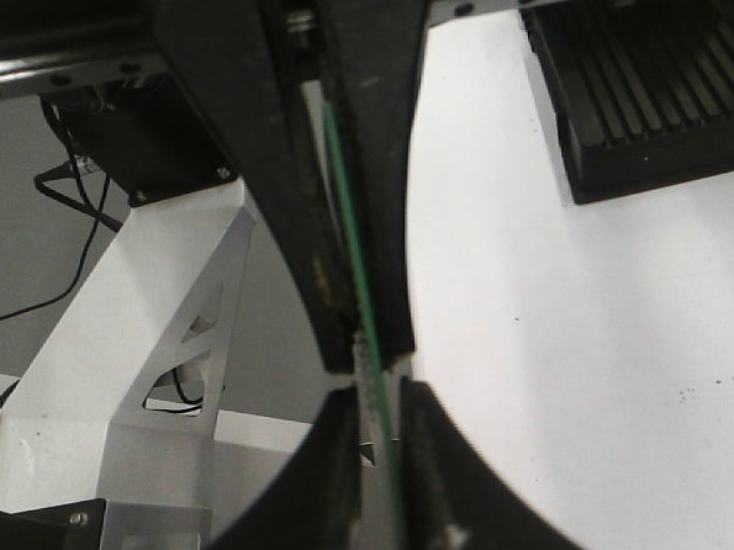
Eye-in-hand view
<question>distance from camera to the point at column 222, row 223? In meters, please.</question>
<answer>roughly 0.440 meters</answer>
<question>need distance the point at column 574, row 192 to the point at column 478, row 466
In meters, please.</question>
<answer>roughly 0.298 meters</answer>
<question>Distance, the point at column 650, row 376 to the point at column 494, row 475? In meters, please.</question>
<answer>roughly 0.240 meters</answer>
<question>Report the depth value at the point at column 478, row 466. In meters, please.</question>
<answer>roughly 0.083 meters</answer>
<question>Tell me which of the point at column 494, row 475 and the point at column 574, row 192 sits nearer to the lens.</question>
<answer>the point at column 494, row 475</answer>
